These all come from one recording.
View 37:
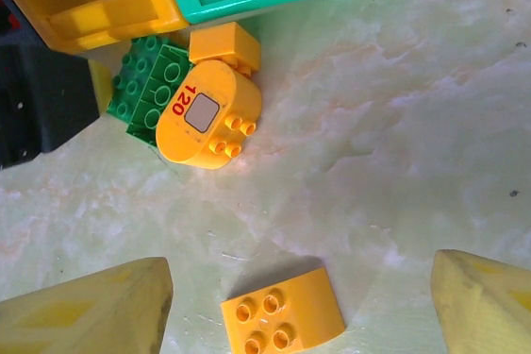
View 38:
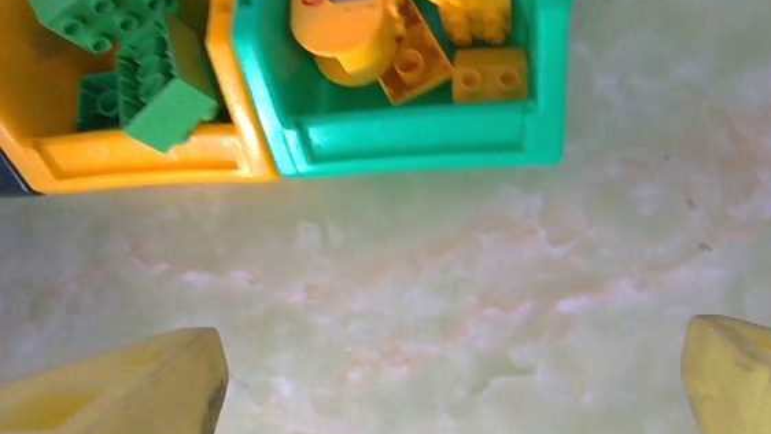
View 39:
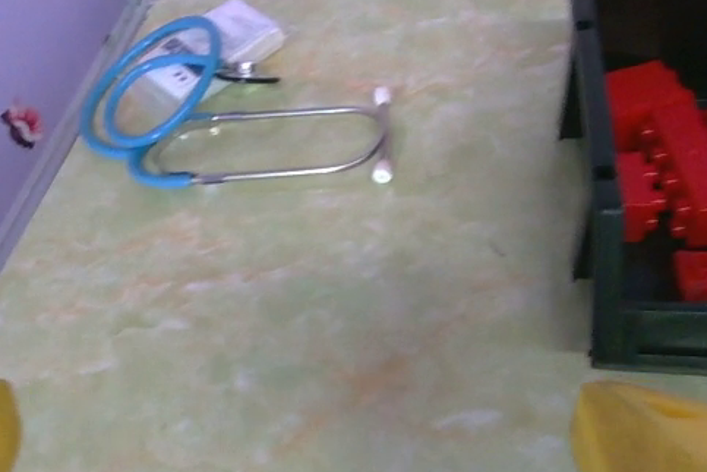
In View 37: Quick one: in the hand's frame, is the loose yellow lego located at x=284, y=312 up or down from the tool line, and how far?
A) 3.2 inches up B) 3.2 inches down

B

